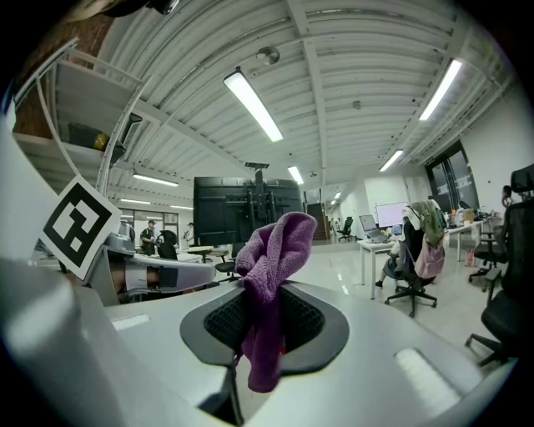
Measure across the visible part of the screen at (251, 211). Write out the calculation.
Actual span ≈ 116.1 cm
Opposite edges: (192, 217), (300, 207)
Span in the image = √((300 - 192)² + (217 - 207)²) = 108 px
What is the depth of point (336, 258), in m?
3.475
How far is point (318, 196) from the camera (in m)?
4.818
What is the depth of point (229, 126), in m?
1.860
